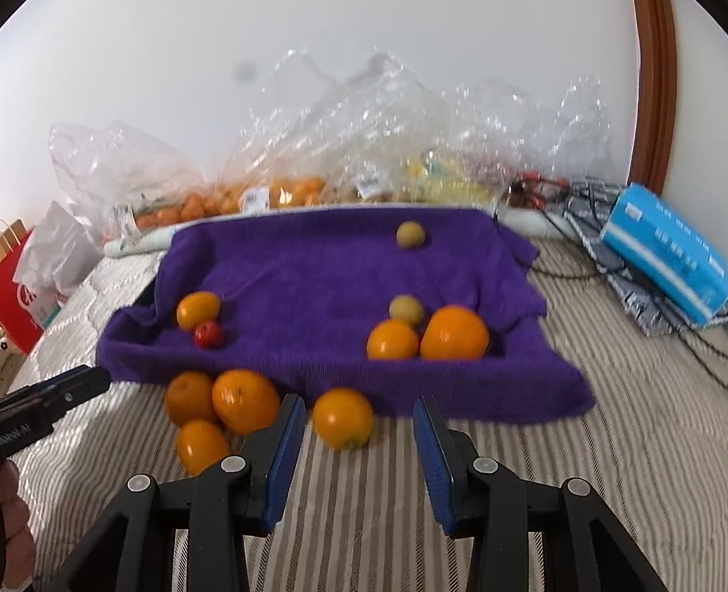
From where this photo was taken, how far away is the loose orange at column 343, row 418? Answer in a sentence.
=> The depth is 6.3 in.
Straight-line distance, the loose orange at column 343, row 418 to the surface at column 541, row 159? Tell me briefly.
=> 15.6 in
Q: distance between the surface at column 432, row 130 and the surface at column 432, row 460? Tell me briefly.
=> About 14.9 in apart.
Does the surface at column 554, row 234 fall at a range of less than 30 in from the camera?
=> yes
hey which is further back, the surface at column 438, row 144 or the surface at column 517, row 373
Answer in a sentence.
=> It's the surface at column 438, row 144.
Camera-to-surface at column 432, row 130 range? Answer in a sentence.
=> The camera is 14.1 in from the surface at column 432, row 130.
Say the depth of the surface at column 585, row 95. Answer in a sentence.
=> That's 12.4 in.
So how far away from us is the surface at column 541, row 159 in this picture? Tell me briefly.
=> 13.8 in or so.
